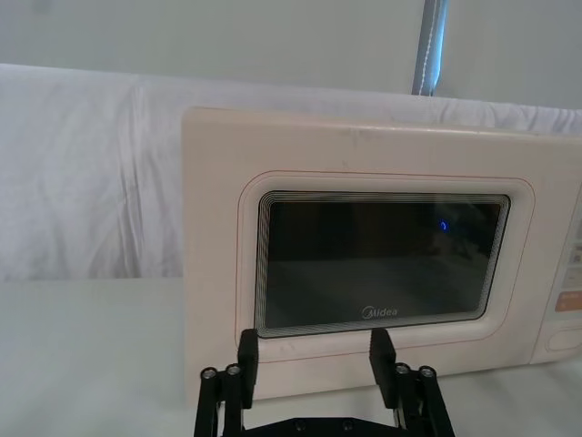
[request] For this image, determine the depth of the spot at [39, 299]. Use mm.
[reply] About 475 mm from the camera.
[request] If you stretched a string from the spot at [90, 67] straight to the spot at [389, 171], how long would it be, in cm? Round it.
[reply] I'd say 70 cm.
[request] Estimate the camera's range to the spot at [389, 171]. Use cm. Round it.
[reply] 27 cm or so.
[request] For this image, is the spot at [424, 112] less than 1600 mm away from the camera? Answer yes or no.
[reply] Yes
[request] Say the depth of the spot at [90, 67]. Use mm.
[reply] Its depth is about 707 mm.
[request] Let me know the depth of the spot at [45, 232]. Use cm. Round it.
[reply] That's 57 cm.
